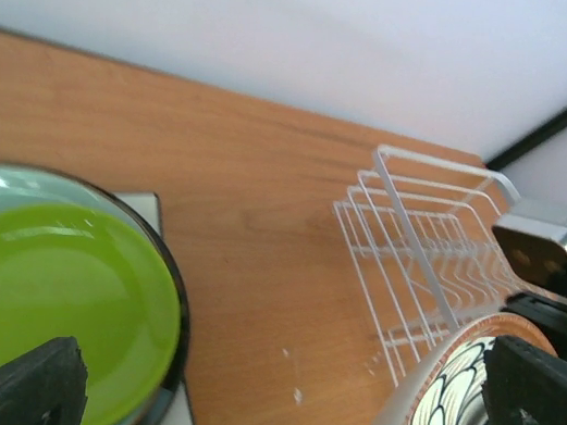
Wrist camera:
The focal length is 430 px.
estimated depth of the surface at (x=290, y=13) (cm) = 50.2
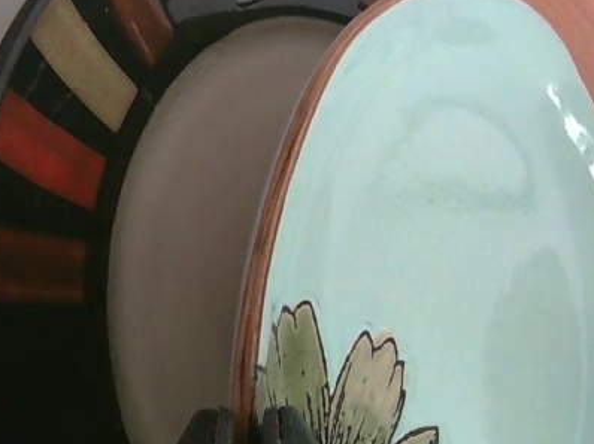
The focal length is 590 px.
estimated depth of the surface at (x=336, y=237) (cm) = 13.8
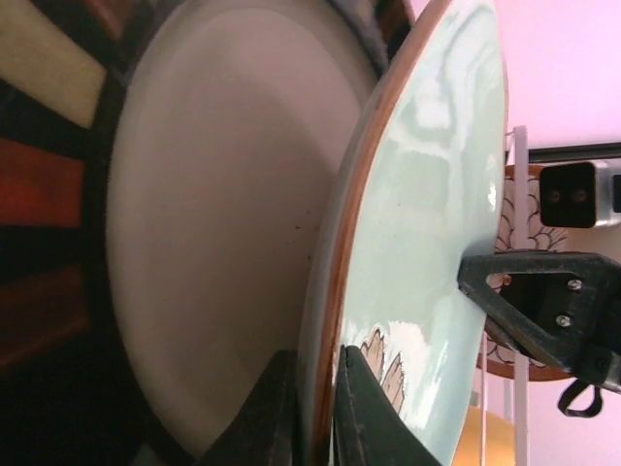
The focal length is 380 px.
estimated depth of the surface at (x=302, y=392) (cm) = 7.2
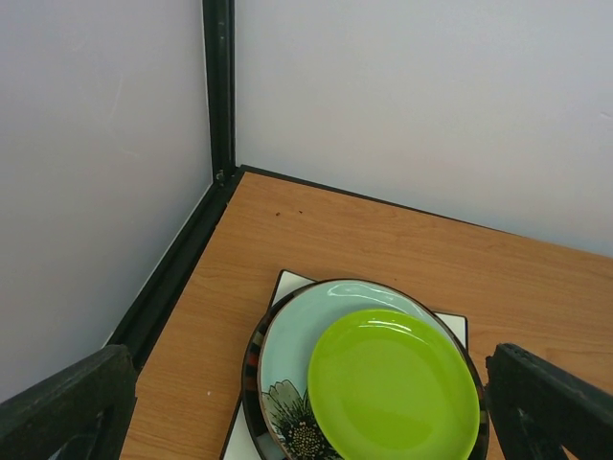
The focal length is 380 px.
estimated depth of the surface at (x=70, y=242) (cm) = 31.9
